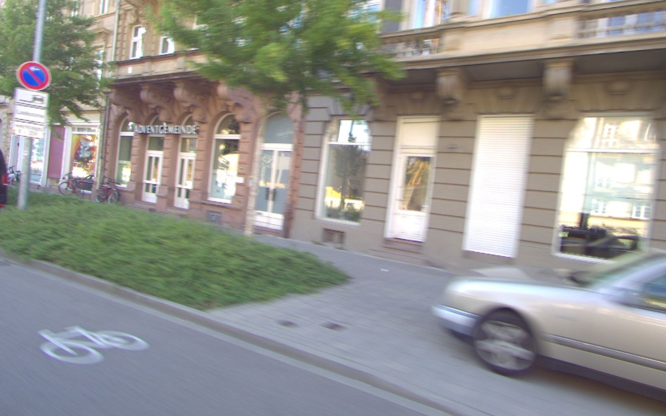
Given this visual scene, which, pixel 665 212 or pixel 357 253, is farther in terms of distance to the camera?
pixel 357 253

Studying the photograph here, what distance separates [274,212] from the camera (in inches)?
546

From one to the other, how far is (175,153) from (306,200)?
7.21 meters

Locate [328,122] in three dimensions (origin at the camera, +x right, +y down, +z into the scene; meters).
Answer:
(-0.12, -2.57, 12.56)

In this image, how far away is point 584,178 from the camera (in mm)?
9020

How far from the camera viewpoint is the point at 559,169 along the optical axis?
8.91m

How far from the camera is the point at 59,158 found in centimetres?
2235

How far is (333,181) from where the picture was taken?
45.8ft

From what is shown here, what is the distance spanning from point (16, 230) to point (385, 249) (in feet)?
26.7

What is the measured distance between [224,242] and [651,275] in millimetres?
5469

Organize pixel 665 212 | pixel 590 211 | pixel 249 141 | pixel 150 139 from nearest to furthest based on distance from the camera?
1. pixel 665 212
2. pixel 590 211
3. pixel 249 141
4. pixel 150 139

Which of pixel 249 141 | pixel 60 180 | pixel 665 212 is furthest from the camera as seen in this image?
pixel 60 180

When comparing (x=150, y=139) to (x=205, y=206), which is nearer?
(x=205, y=206)

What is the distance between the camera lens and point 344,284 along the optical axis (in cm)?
716

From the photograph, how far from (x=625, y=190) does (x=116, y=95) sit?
17.9 m

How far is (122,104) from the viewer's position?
17169 millimetres

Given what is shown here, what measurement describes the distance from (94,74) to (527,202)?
13.5 m

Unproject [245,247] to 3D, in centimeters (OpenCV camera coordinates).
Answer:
(-143, 62, 657)

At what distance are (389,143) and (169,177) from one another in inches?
390

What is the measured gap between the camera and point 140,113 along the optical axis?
17.8m

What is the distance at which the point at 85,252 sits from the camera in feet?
20.7

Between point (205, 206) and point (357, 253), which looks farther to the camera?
point (205, 206)

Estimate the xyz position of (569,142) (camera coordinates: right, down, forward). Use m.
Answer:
(5.30, -1.42, 8.97)
